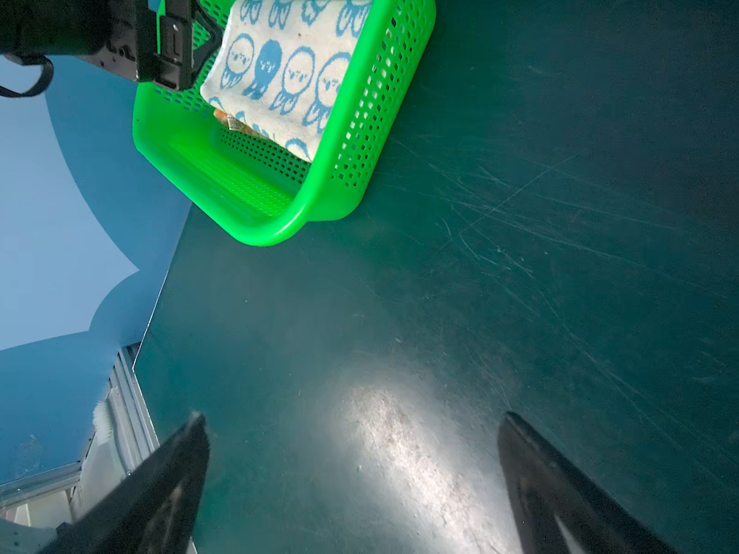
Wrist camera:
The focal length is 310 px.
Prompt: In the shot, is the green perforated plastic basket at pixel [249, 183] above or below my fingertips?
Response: above

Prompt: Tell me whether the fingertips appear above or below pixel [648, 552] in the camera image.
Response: above

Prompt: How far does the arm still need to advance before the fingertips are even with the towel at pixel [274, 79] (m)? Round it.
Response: 0.32 meters

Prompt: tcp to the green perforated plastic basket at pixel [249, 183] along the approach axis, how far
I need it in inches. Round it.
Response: 11 inches

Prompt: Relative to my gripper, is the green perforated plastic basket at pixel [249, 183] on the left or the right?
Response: left

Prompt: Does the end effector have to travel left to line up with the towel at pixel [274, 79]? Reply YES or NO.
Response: YES

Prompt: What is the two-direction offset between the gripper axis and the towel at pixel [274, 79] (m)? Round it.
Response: 0.07 meters left, 0.10 meters up

